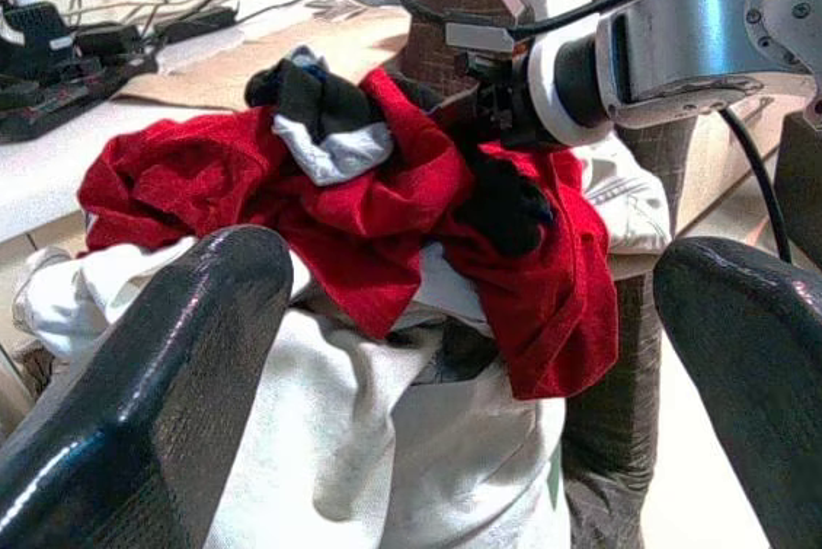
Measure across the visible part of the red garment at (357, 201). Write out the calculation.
Real span ≈ 29.9 cm
Edges: (147, 128), (614, 291)
Apparent span = √((614 − 147)² + (291 − 128)²) = 495 px
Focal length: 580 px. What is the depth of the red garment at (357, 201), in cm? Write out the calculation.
Depth = focal length × real span / apparent span = 580 × 29.9 / 495 = 35.0 cm
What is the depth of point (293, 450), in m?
0.270
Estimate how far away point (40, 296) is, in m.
0.302
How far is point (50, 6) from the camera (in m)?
0.795
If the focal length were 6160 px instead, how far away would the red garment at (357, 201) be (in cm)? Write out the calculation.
Depth = focal length × real span / apparent span = 6160 × 29.9 / 495 = 372.1 cm
